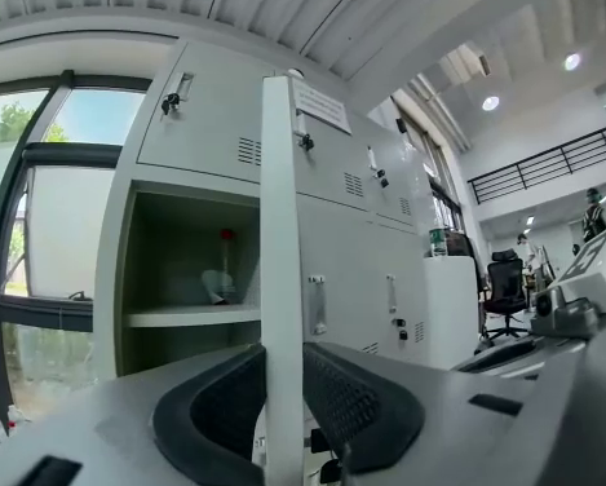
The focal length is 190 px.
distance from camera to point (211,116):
33.0 cm
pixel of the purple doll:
Not in the image
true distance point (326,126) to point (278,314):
59.3 cm
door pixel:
(278,204)
